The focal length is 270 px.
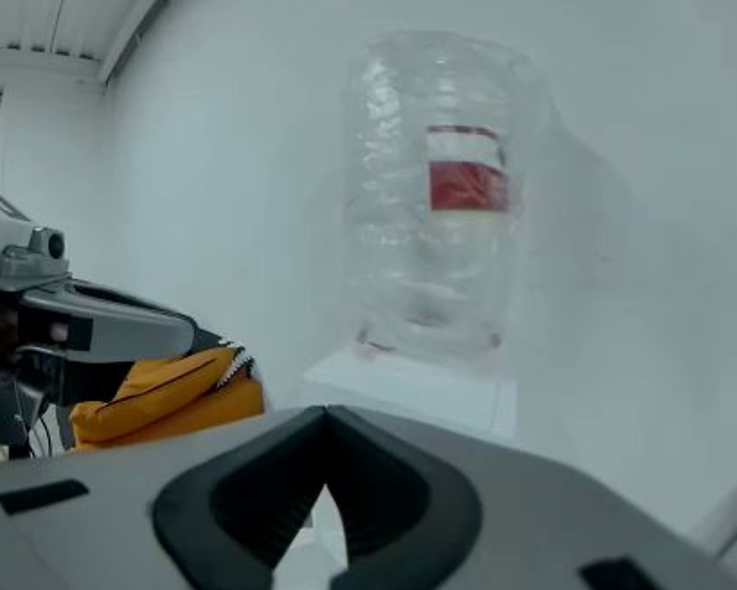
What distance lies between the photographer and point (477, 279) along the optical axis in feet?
1.070

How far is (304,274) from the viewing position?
738 mm

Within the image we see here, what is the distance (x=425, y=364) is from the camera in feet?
1.287

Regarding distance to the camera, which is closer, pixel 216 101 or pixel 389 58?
pixel 389 58

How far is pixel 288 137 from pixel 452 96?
0.560 metres

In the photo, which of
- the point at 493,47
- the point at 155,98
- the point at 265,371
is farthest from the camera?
the point at 155,98

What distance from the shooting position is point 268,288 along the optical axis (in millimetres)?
815

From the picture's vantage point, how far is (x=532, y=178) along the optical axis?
0.452 m

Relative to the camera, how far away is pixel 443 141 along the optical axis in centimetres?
28.3

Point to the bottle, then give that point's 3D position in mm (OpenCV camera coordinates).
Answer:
(443,227), at (87, -76, 306)

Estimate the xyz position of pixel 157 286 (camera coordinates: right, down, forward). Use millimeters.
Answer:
(-1192, -33, 1259)

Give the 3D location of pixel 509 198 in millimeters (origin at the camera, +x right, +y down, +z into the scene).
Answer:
(180, -117, 317)

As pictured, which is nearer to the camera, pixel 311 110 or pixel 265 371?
pixel 311 110

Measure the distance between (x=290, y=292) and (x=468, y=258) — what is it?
0.576 m

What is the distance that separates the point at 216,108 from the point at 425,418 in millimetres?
1181

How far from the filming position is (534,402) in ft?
1.727

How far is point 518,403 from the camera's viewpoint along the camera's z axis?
544 millimetres

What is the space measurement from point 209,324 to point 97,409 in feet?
2.021
